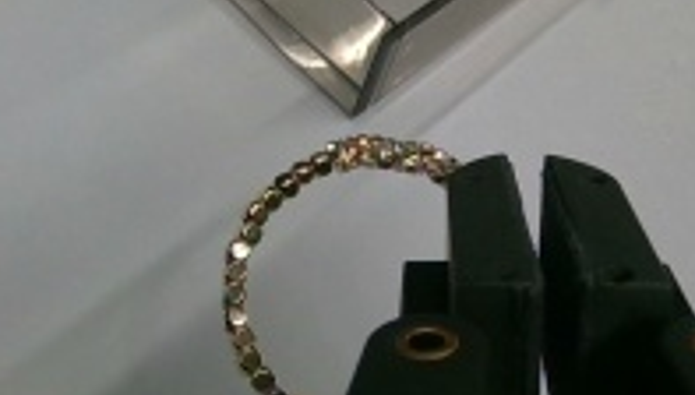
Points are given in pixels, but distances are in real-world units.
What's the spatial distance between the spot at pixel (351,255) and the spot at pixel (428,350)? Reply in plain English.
It's about 10.1 cm.
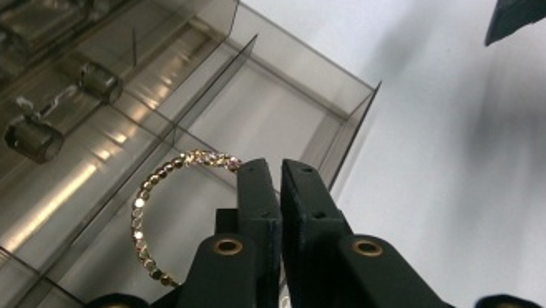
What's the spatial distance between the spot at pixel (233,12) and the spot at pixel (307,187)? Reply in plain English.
It's about 13.1 cm.
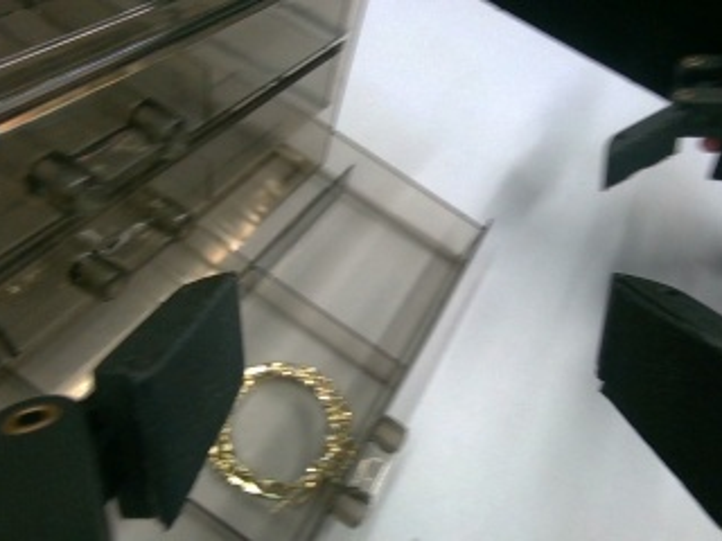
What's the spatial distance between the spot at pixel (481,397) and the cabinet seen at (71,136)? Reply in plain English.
It's about 16.3 cm.
